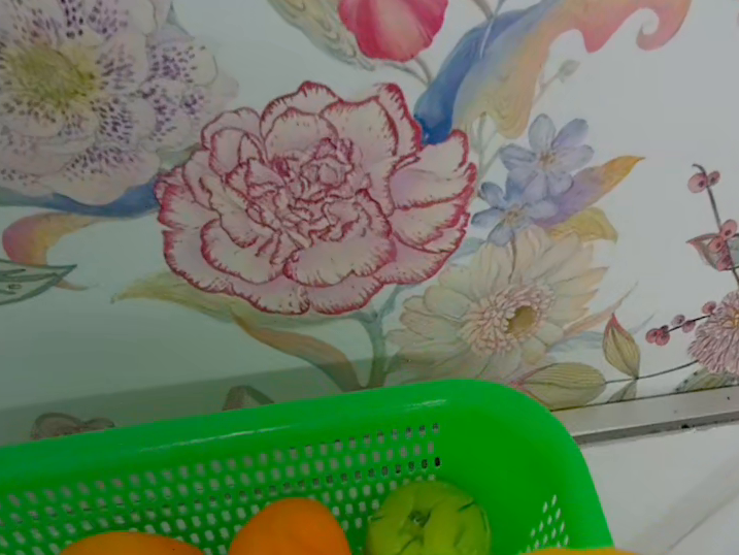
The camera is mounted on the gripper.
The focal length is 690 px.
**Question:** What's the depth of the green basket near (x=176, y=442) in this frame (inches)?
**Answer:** ~14.3 in

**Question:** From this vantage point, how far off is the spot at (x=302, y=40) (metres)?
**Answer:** ~0.331 m

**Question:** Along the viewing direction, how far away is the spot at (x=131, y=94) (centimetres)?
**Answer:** ~34.3 cm

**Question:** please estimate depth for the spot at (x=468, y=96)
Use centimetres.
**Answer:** ~34.8 cm

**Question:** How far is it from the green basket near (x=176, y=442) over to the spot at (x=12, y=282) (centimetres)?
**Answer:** ~11.1 cm

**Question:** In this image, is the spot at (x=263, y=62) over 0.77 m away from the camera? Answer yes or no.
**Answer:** no

